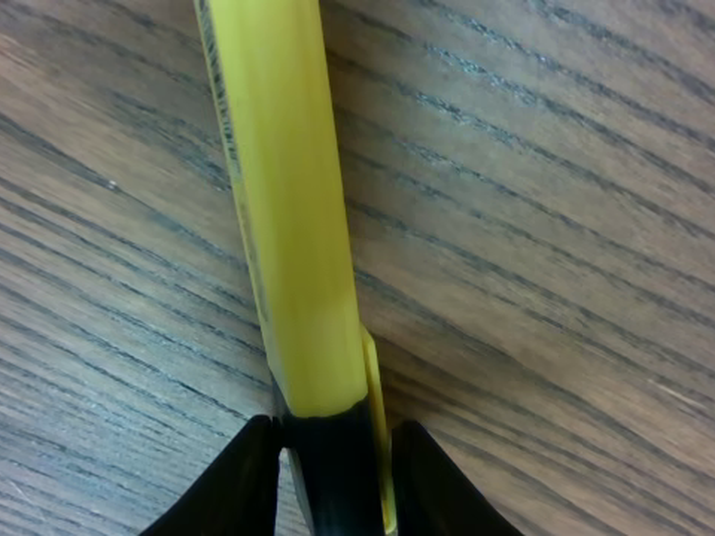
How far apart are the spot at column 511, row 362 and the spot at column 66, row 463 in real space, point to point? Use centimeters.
about 9.9 cm

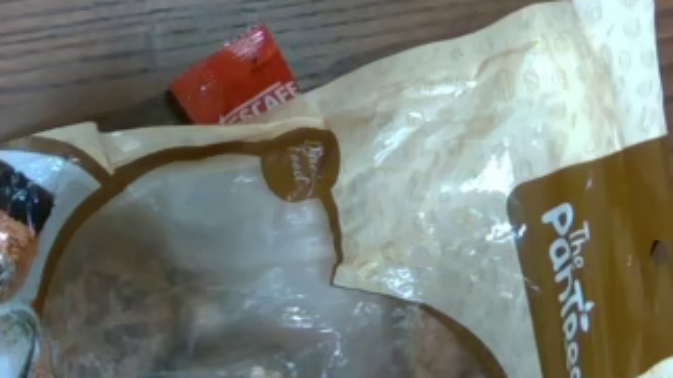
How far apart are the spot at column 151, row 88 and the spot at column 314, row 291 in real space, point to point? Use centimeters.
about 8.4 cm

